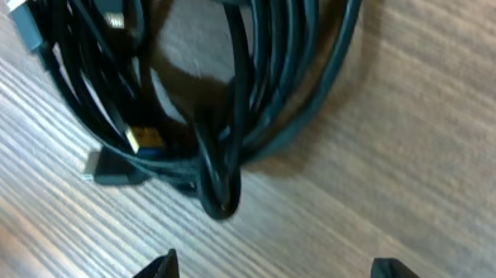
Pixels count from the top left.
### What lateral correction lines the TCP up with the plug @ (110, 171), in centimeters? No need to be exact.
Left 8 cm

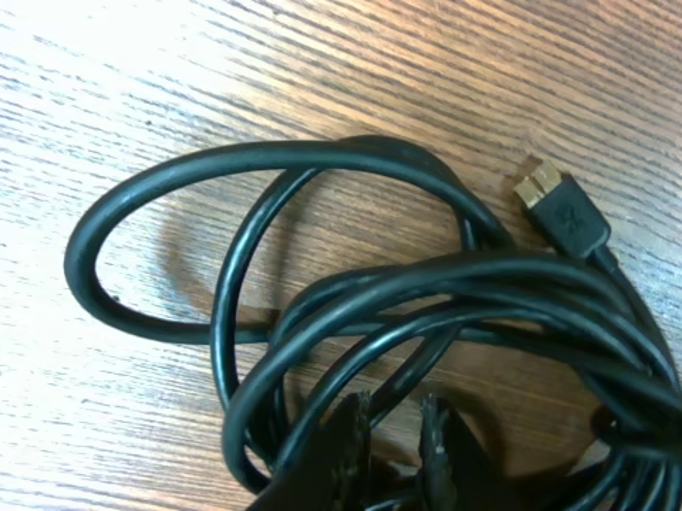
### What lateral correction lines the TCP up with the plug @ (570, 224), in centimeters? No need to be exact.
Right 4 cm

